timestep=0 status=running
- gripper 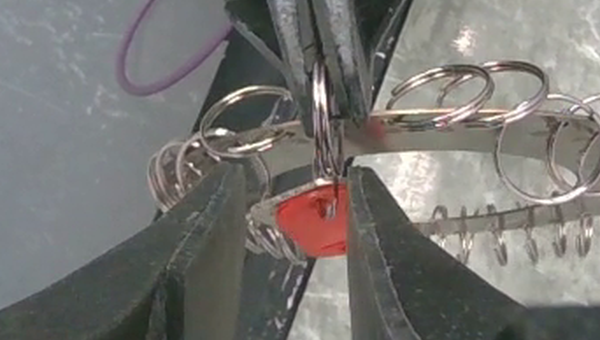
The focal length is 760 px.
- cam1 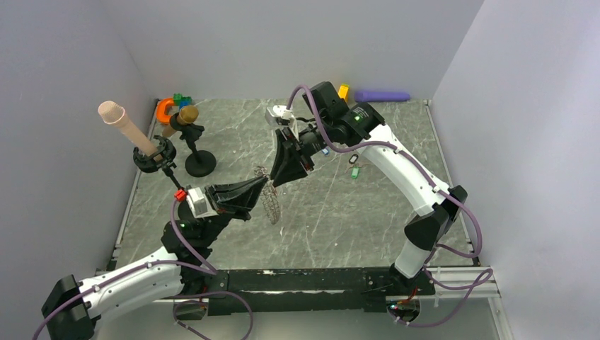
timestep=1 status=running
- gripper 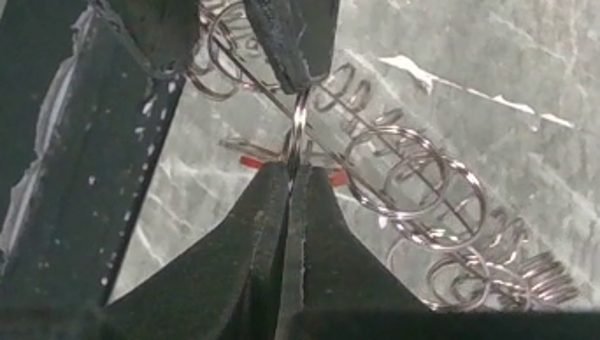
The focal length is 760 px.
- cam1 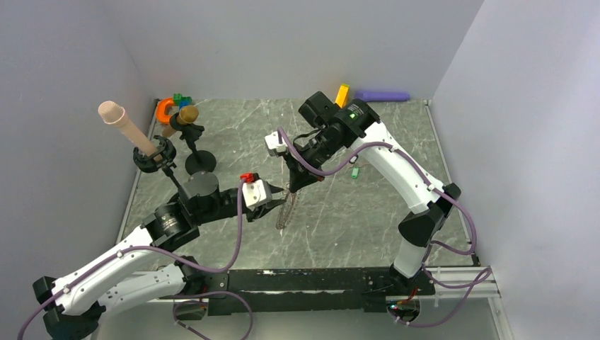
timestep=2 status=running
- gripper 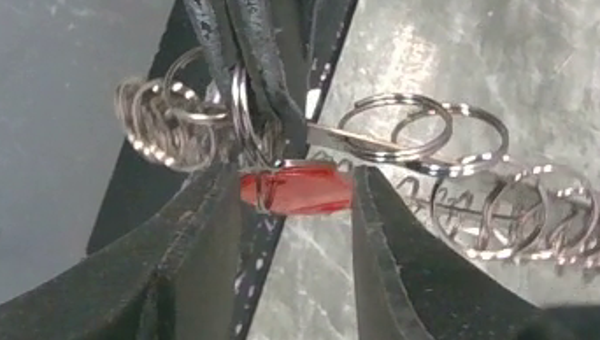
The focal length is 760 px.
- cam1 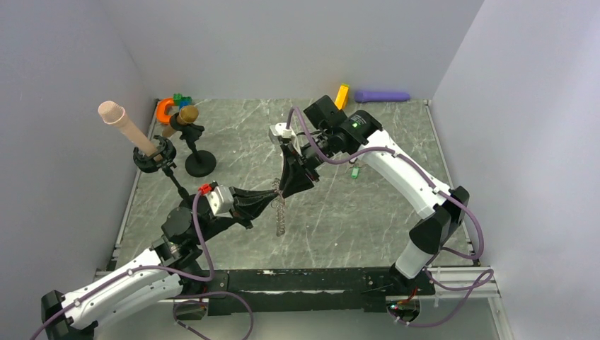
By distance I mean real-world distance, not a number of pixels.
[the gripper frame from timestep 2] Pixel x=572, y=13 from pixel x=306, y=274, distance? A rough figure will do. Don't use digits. Twenty-one centimetres.
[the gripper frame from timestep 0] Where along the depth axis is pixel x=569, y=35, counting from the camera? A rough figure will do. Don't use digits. Forty-nine centimetres.
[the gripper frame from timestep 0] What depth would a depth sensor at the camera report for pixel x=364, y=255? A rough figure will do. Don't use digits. Ten centimetres.
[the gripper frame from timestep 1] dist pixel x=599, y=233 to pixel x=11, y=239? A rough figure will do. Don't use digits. Thirty-four centimetres.
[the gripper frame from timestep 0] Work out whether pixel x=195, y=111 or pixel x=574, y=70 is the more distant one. Pixel x=195, y=111.
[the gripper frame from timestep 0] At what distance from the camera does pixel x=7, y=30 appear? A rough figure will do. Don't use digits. Sixty-four centimetres.
